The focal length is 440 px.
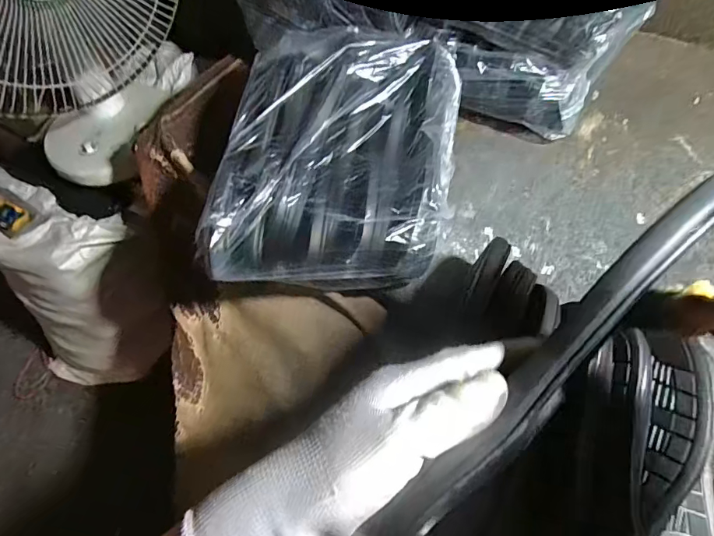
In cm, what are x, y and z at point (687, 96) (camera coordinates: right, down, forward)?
(46.2, -23.9, 62.1)

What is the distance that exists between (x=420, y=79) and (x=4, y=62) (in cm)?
49.8

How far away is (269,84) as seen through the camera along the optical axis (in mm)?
496

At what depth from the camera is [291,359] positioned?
1.505 feet

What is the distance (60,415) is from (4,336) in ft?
1.029

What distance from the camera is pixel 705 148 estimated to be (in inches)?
22.22

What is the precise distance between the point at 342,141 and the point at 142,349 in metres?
0.796

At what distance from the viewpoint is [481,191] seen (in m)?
0.533

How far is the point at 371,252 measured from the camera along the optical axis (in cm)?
41.1

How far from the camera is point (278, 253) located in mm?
422

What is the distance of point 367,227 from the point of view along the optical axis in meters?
0.404

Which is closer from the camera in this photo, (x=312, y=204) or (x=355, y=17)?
(x=312, y=204)

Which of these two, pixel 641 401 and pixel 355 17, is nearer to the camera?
pixel 641 401

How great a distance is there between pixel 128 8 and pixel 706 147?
0.779 m

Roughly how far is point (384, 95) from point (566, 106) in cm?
22.2

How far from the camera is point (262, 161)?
1.460 feet

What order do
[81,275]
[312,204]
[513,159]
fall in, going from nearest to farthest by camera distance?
[312,204]
[513,159]
[81,275]

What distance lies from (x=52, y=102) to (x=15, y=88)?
0.048 meters

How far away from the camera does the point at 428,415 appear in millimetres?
204

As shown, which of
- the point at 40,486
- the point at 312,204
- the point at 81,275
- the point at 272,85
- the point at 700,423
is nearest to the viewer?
the point at 700,423

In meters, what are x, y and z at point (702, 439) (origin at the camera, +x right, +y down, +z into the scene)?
(0.244, 0.121, 0.314)

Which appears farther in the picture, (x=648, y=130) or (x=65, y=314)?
(x=65, y=314)

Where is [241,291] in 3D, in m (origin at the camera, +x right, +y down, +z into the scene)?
(-0.142, 0.029, 0.543)
